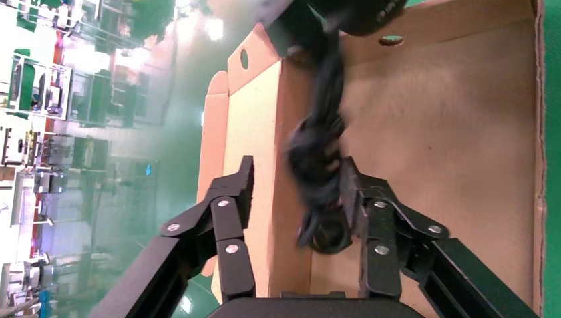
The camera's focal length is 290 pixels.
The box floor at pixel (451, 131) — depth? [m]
Approximately 0.207 m.

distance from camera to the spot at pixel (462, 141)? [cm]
Approximately 20.2 cm.

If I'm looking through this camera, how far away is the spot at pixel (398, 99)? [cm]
Approximately 23.5 cm.

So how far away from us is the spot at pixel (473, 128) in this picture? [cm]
Approximately 19.8 cm.

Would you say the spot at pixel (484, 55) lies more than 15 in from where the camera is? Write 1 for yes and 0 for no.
0

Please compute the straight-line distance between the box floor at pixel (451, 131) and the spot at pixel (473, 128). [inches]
Approximately 0.5 in.

